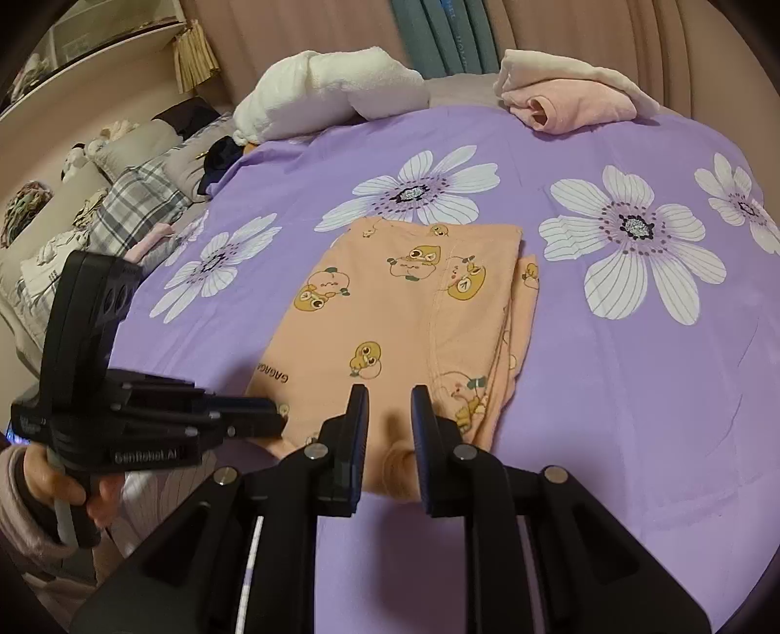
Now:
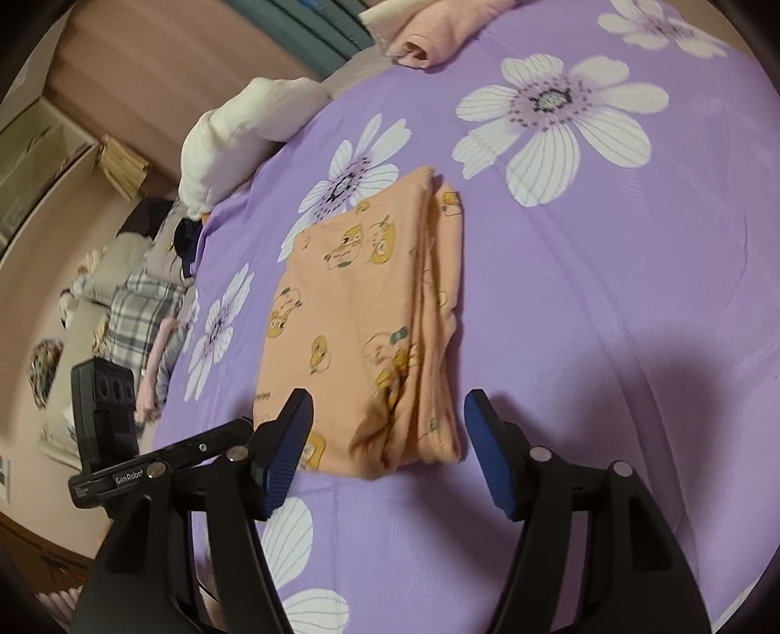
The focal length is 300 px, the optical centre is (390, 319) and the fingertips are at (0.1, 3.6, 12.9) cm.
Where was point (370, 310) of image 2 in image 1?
[447, 344]
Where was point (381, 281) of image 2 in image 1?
[458, 318]
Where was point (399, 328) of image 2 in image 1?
[480, 376]
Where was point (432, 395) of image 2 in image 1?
[489, 444]
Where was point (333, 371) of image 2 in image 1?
[384, 384]
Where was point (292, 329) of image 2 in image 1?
[331, 314]
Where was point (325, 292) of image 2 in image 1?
[384, 296]
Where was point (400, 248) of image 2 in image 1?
[493, 299]
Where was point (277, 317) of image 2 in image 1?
[313, 292]
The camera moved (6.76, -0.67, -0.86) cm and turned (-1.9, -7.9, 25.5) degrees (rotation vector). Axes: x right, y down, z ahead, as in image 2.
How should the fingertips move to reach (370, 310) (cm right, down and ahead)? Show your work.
Same point in image 1: (447, 344)
Lens distortion: small
Corrected for the turn = (447, 344) rotated by (1.9, 7.9, -25.5) degrees = (493, 298)
Shift in x = 493 − 370 = 123 px
Pixels from centre = 493 − 390 = 103 px
Depth = (focal length × move right − pixels from centre × move ahead) / shift = (300 × 6.76 − 103 × (-0.86)) / 123 = (2028 − (-88.58)) / 123 = 2116.58 / 123 = 17.2 cm
Right of the camera = (x − centre x) × depth / focal length = (370 − 390) × 17.2 / 300 = -1.1 cm
Down from the camera = (y − centre y) × depth / focal length = (310 − 319) × 17.2 / 300 = -0.5 cm
Offset = (right, down, depth) − fingertips = (-1.1, -0.5, 17.2) − (0.1, 3.6, 12.9) = (-1.2, -4.1, 4.3) cm
If I closed now, would that point be between the fingertips? no
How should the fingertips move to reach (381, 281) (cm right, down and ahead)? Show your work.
Same point in image 1: (458, 318)
Lens distortion: small
Corrected for the turn = (458, 318) rotated by (1.9, 7.9, -25.5) degrees = (492, 268)
Shift in x = 492 − 381 = 111 px
Pixels from centre = 492 − 390 = 102 px
Depth = (focal length × move right − pixels from centre × move ahead) / shift = (300 × 6.76 − 102 × (-0.86)) / 111 = (2028 − (-87.72)) / 111 = 2115.72 / 111 = 19.1 cm
Right of the camera = (x − centre x) × depth / focal length = (381 − 390) × 19.1 / 300 = -0.6 cm
Down from the camera = (y − centre y) × depth / focal length = (281 − 319) × 19.1 / 300 = -2.4 cm
Offset = (right, down, depth) − fingertips = (-0.6, -2.4, 19.1) − (0.1, 3.6, 12.9) = (-0.7, -6.0, 6.2) cm
If I closed now, would that point be between the fingertips? no
